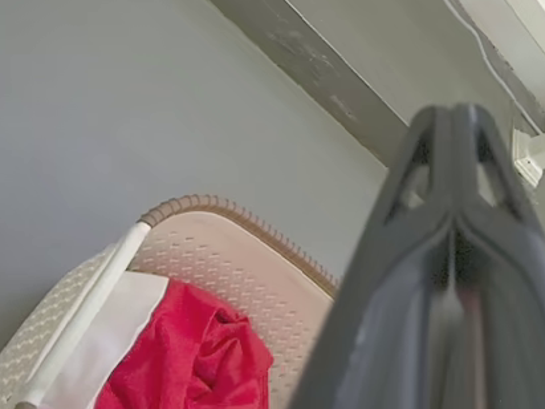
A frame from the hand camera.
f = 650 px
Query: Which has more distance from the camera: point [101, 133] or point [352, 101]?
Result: point [352, 101]
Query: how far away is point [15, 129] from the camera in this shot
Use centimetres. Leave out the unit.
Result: 54.3
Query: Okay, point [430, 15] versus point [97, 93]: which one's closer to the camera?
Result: point [97, 93]
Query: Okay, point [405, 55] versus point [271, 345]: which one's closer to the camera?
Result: point [271, 345]
